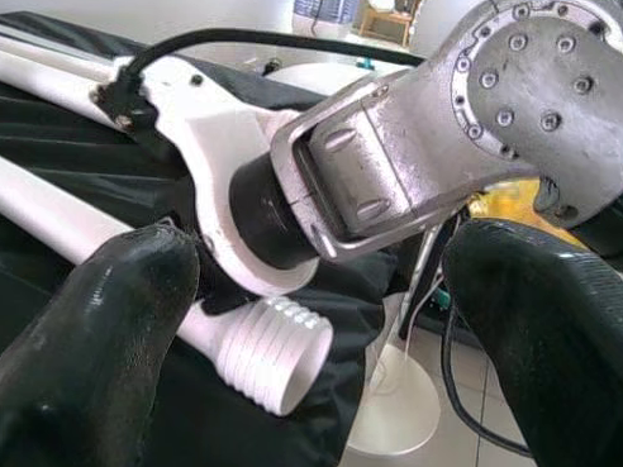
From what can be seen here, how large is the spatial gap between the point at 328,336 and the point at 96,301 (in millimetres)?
164

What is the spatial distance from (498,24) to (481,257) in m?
0.082

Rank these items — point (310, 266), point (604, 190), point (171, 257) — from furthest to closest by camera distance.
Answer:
point (310, 266) → point (604, 190) → point (171, 257)

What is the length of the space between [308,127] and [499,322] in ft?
0.313

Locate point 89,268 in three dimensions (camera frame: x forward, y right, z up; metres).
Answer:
(0.073, -0.032, -0.005)

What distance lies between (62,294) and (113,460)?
0.074 feet

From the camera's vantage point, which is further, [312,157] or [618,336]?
[312,157]

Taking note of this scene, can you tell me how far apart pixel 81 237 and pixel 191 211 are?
0.367ft

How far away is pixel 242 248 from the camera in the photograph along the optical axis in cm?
17.2

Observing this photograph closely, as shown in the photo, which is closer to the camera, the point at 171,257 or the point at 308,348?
the point at 171,257

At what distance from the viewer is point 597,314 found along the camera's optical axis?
6.7cm

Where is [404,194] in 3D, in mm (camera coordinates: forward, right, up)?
(159, 28, 12)

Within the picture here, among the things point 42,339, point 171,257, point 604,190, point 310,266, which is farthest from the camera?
point 310,266

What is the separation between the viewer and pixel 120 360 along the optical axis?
0.064 meters

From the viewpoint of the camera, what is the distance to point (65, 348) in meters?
0.059

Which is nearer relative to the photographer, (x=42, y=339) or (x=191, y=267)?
(x=42, y=339)

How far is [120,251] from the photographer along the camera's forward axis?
0.079 m

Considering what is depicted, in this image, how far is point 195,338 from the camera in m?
0.217

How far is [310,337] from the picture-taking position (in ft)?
0.684

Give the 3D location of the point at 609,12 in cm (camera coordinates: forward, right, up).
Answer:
(14.2, 8.0, 6.0)

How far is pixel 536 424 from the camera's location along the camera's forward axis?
0.075 meters

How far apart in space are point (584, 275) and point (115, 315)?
6.3cm

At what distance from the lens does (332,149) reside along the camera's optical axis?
161 mm
